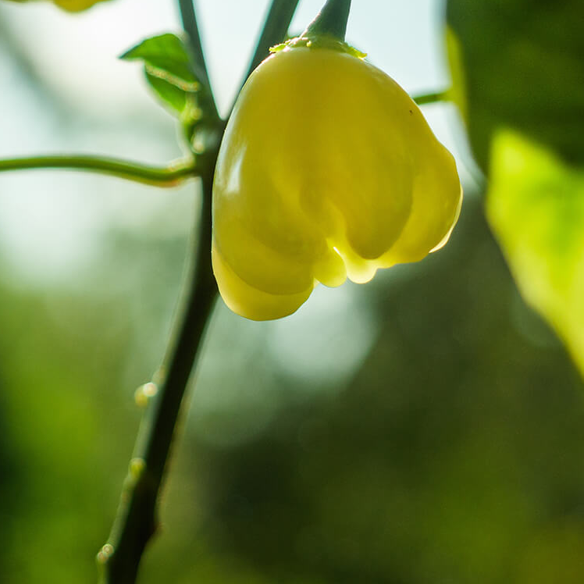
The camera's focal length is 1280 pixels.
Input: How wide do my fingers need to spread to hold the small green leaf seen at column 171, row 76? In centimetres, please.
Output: 0.8
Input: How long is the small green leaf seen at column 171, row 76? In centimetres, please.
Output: 1.9
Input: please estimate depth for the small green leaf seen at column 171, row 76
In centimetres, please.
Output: 23.3
